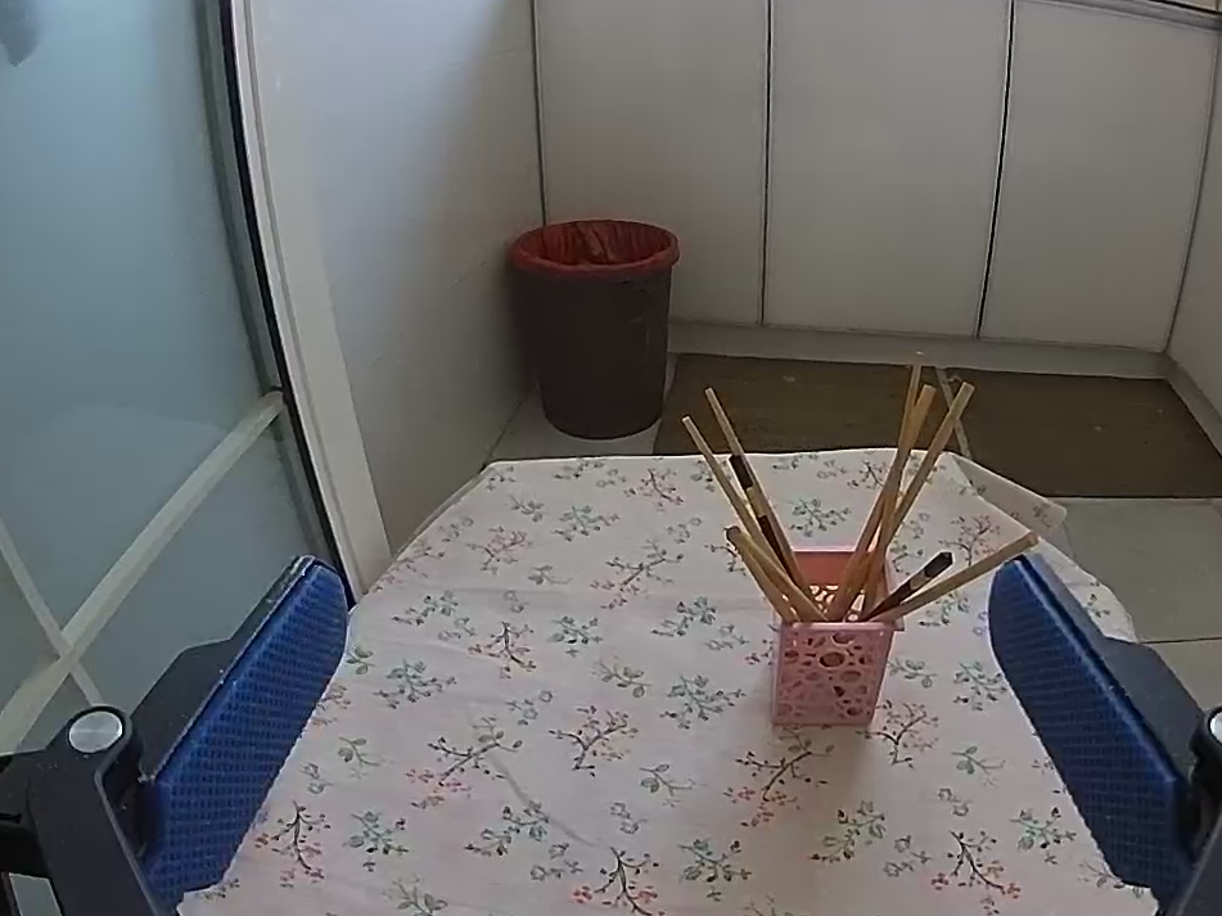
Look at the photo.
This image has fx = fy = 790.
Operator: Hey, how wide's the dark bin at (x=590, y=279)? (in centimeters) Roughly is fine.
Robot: 23 cm
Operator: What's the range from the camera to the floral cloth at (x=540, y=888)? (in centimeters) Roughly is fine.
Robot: 37 cm
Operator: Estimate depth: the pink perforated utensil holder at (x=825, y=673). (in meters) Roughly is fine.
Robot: 0.45 m
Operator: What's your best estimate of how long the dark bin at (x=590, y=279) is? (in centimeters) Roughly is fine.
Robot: 37 cm
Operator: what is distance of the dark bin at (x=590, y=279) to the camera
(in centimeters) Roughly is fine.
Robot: 113 cm
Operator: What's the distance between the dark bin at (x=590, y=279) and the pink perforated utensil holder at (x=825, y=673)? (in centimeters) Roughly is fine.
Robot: 77 cm
